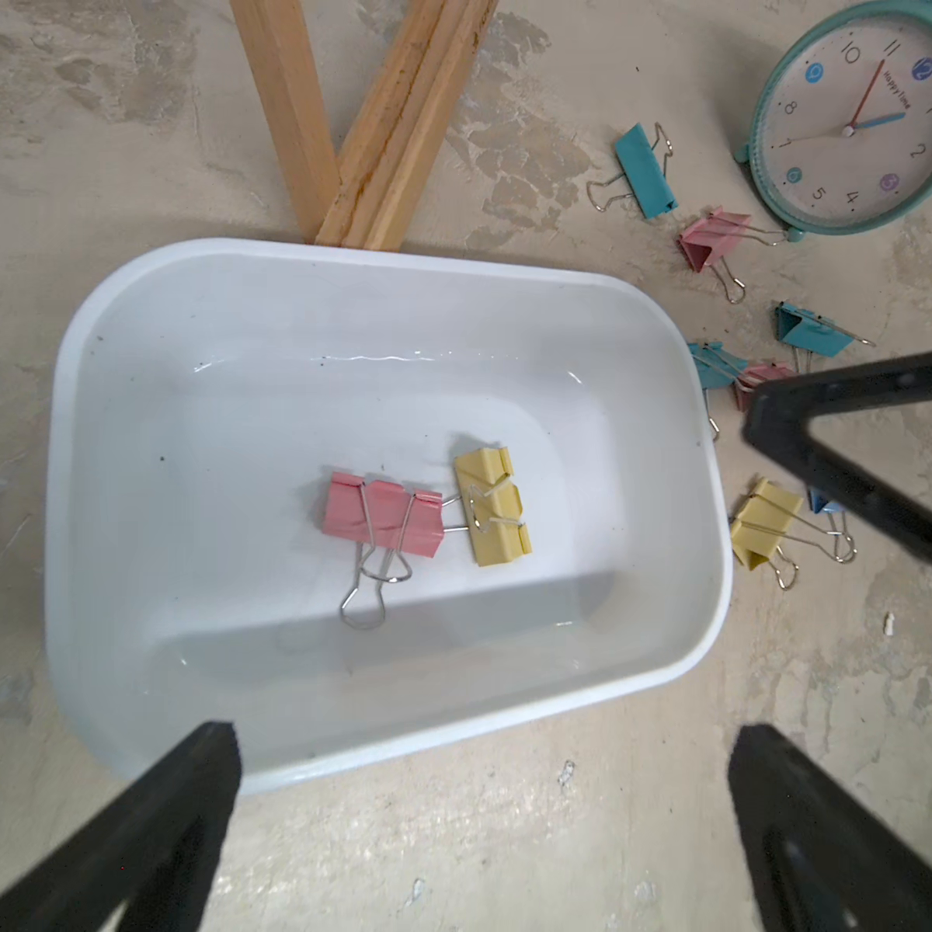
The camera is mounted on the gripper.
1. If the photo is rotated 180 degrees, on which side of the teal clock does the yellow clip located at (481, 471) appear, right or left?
right
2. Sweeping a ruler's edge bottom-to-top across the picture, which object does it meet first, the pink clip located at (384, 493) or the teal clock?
the pink clip
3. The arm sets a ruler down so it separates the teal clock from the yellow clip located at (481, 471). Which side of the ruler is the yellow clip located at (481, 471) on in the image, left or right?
left
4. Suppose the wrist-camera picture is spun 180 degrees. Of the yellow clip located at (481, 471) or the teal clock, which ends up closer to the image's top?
the yellow clip
